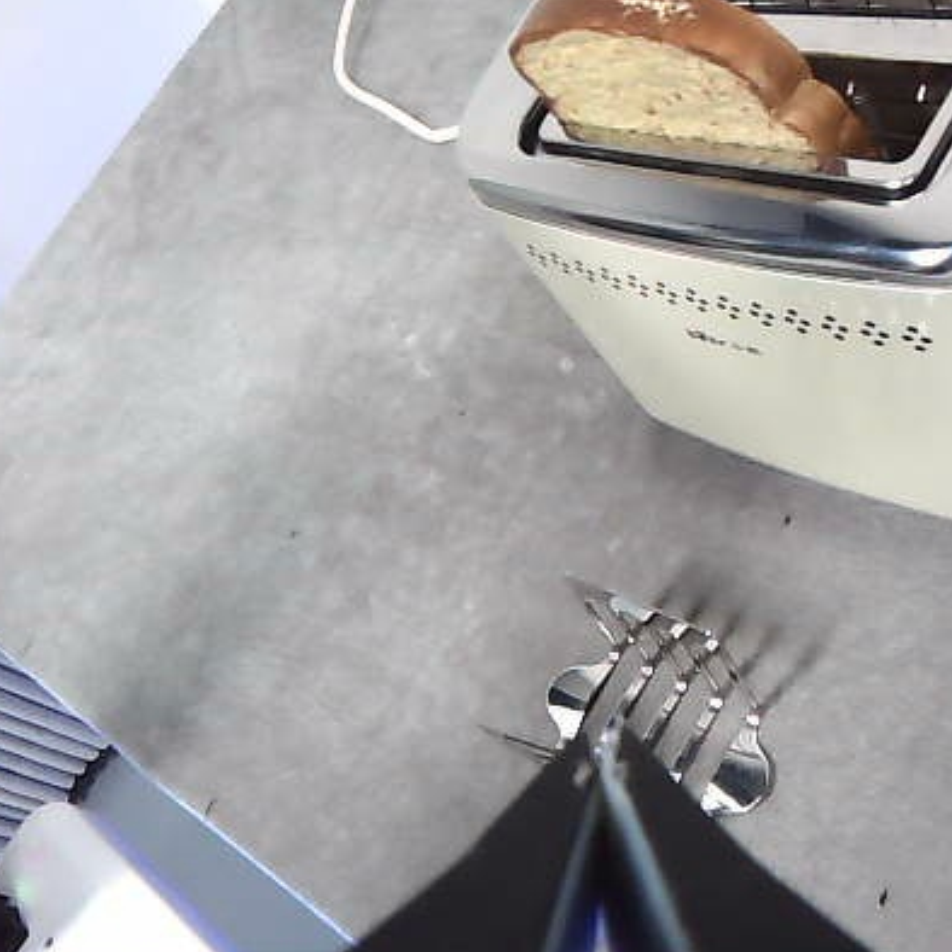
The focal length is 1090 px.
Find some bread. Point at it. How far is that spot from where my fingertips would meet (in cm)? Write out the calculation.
Where the fingertips would meet: at (612, 808), depth ≈ 12.3 cm
Bread: at (658, 66), depth ≈ 31.6 cm
Ahead = object depth - fingertip depth = 31.6 - 12.3 = 19.3 cm
Right of the fingertips ≈ 1.5 cm
Down from the fingertips ≈ -16.9 cm
Straight-line distance = √(ahead² + right² + down²) = √(19.3² + 1.5² + (-16.9)²) = 25.7 cm
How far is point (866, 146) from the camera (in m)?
0.321
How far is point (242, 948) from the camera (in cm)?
51.9
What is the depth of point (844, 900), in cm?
40.0
